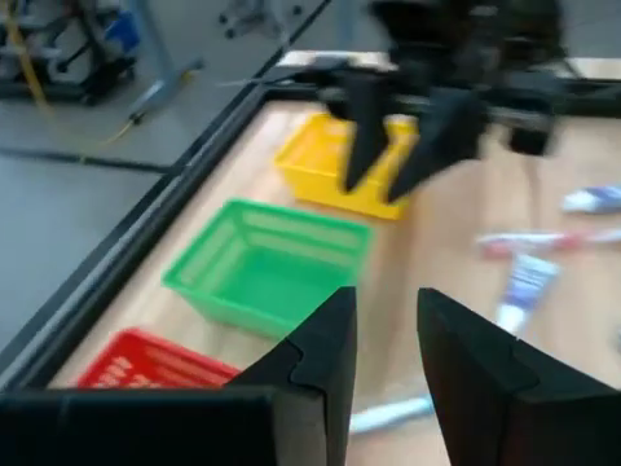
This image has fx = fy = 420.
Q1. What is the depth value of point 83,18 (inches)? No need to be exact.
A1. 108

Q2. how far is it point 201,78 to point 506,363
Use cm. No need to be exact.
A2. 315

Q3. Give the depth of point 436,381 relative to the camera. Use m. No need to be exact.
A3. 0.09

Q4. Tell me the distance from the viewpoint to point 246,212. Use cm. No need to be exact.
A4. 42

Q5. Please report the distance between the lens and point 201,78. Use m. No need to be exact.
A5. 2.93

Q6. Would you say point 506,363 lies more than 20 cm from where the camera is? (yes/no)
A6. No

